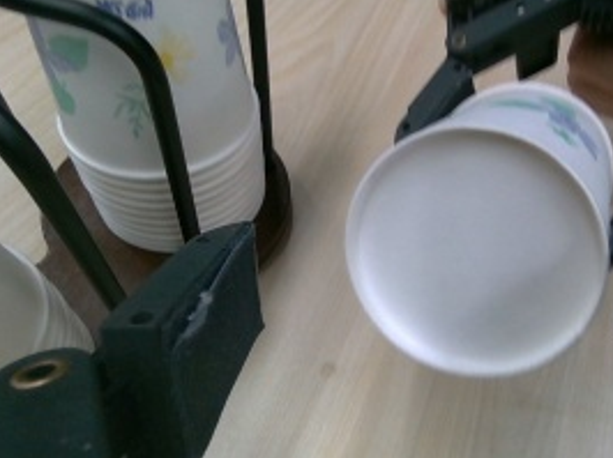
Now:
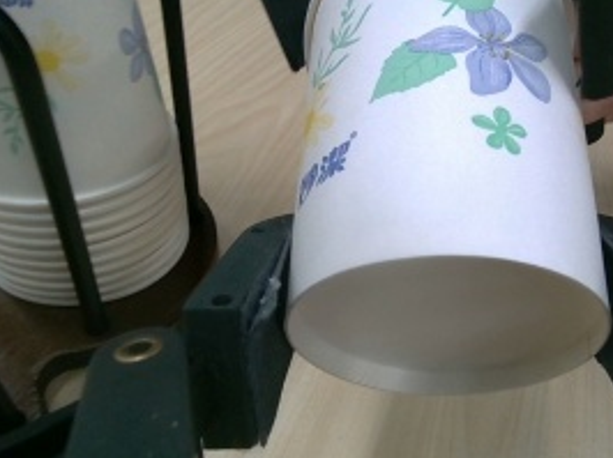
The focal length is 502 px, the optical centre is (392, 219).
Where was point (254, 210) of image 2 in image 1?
[318, 157]
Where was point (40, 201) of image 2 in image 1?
[158, 175]
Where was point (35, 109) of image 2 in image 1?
[164, 112]
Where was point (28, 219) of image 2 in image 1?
[147, 189]
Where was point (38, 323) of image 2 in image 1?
[152, 267]
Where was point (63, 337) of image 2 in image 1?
hidden
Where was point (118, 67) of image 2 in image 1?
[217, 56]
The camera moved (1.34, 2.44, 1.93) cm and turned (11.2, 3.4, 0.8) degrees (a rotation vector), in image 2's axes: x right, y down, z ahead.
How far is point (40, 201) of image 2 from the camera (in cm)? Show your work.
Same point in image 1: (158, 175)
Lens distortion: small
Corrected for the turn = (158, 175) rotated by (-11.2, -3.4, -0.8) degrees = (120, 277)
Parallax in x = 120 - 40 = 80 px
Pixels from centre = 120 - 392 = -272 px
Depth = (focal length * move right - pixels from centre * move ahead) / parallax = (502 * 1.34 - (-272) * 1.93) / 80 = (672.68 - (-524.96)) / 80 = 1197.64 / 80 = 15.0 cm
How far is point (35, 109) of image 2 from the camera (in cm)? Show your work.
Same point in image 1: (164, 112)
Lens distortion: small
Corrected for the turn = (164, 112) rotated by (-11.2, -3.4, -0.8) degrees = (132, 214)
Parallax in y = 214 - 109 = 105 px
Pixels from centre = 214 - 219 = -5 px
Depth = (focal length * move down - pixels from centre * move ahead) / parallax = (502 * 2.44 - (-5) * 1.93) / 105 = (1224.88 - (-9.65)) / 105 = 1234.53 / 105 = 11.8 cm
